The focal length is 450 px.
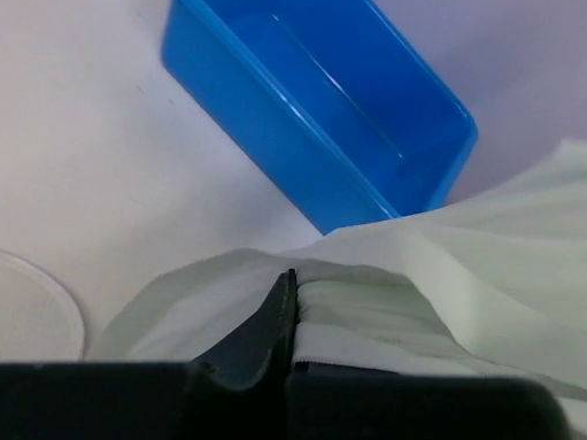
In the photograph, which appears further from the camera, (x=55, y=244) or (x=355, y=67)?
(x=355, y=67)

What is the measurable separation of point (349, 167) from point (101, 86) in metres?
0.280

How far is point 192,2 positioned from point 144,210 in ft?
0.682

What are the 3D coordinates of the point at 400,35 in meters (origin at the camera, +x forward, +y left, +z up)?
(0.648, -0.155, 0.268)

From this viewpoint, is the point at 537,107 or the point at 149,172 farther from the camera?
the point at 537,107

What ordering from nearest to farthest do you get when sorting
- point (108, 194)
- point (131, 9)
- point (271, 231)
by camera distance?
point (108, 194)
point (271, 231)
point (131, 9)

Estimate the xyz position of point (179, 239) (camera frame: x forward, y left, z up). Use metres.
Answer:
(0.463, 0.115, -0.020)

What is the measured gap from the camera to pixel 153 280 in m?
0.424

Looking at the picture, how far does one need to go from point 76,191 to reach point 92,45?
7.42 inches

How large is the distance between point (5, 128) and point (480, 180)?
633 mm

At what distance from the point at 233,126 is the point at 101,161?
0.507ft

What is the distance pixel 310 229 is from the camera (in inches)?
22.14

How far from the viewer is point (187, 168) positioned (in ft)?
1.663

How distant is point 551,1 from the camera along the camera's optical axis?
0.539m

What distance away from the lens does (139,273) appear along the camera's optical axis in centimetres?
42.5

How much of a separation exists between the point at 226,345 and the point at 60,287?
1.136 feet

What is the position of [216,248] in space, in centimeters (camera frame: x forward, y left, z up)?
(48.0, 8.1, -3.1)

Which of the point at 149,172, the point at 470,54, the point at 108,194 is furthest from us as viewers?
the point at 470,54

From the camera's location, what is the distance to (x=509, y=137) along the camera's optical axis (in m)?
0.649

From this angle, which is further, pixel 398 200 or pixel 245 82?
pixel 398 200

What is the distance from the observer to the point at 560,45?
0.556 meters

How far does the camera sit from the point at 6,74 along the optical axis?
1.465ft

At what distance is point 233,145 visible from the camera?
558 mm
